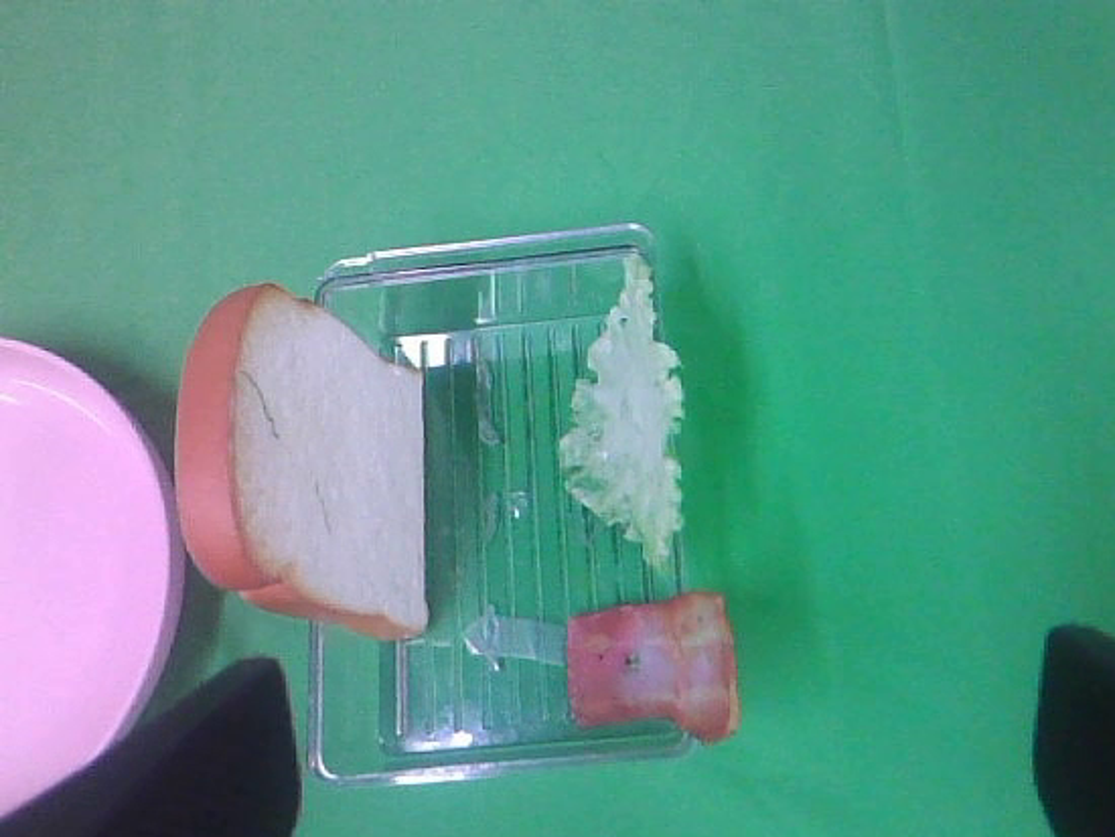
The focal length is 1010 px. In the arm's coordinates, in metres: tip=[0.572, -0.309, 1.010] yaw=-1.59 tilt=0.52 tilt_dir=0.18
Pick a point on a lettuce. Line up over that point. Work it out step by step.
Lettuce: pixel (619, 467)
Going straight down, the gripper lands at: (704, 646)
Offset right in the image ≈ -0.037 m
Offset up in the image ≈ 0.067 m
Image right, in the arm's axes = (cos(yaw), sin(yaw)) = (cos(-1.59), sin(-1.59)) = (-0.019, -1.000)
Image up, in the arm's axes = (-sin(yaw), cos(yaw)) = (1.000, -0.019)
Move = offset right * image right + offset up * image up = -0.037 * (-0.019, -1.000) + 0.067 * (1.000, -0.019) = (0.068, 0.036) m
Goal = tip + move = (0.572, -0.309) + (0.068, 0.036) = (0.640, -0.273) m
Length of the move = sqrt(0.068^2 + 0.036^2) = 0.077 m
Lined up already (within 0.02 m)? 0.077 >= 0.02, so no
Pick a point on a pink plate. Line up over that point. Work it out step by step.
Pink plate: pixel (92, 562)
Going straight down, the gripper lands at: (704, 646)
Offset right in the image ≈ -0.251 m
Offset up in the image ≈ 0.029 m
Image right, in the arm's axes = (cos(yaw), sin(yaw)) = (cos(-1.59), sin(-1.59)) = (-0.019, -1.000)
Image up, in the arm's axes = (-sin(yaw), cos(yaw)) = (1.000, -0.019)
Move = offset right * image right + offset up * image up = -0.251 * (-0.019, -1.000) + 0.029 * (1.000, -0.019) = (0.034, 0.250) m
Goal = tip + move = (0.572, -0.309) + (0.034, 0.250) = (0.606, -0.059) m
Length of the move = sqrt(0.034^2 + 0.250^2) = 0.252 m
Lined up already (within 0.02 m)? 0.252 >= 0.02, so no
